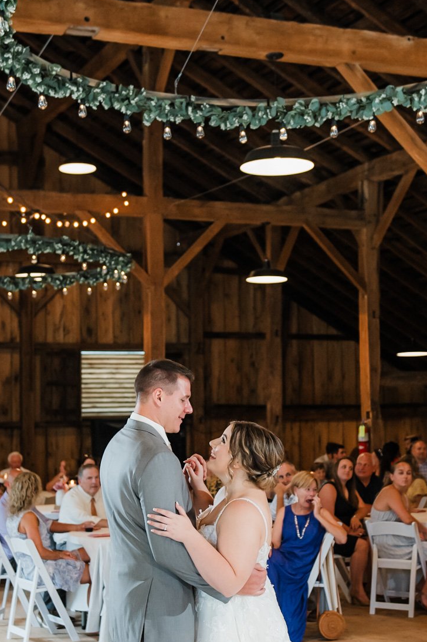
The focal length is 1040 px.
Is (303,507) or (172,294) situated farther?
(172,294)

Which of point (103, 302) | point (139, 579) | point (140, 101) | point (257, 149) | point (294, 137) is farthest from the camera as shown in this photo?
point (103, 302)

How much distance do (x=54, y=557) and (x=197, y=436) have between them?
9.73 metres

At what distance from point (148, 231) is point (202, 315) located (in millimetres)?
5772

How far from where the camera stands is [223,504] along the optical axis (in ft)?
11.6

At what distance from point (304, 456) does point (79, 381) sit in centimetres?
416

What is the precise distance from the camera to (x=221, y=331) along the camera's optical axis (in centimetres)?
1773

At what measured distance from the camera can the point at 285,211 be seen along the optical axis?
45.0 feet

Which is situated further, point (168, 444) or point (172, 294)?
point (172, 294)

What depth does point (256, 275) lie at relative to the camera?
42.3 ft

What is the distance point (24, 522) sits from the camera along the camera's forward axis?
24.0 ft

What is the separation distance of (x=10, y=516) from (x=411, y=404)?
12103 mm

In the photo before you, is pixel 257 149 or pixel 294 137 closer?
pixel 257 149

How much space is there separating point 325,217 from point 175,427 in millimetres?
10450

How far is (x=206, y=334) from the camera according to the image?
17.6m

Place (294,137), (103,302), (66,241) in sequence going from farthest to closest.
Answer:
(103,302)
(294,137)
(66,241)

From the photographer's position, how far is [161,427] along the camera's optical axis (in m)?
3.43

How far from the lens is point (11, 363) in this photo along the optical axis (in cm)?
1636

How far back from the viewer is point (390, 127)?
282 inches

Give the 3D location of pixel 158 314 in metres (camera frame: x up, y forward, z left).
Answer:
(0.07, 11.78, 0.62)

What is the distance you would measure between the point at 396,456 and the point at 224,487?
8354mm

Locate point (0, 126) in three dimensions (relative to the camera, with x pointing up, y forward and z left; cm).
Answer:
(297, 1618, 326)

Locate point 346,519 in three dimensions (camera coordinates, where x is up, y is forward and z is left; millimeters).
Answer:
(-1723, 8957, -1155)
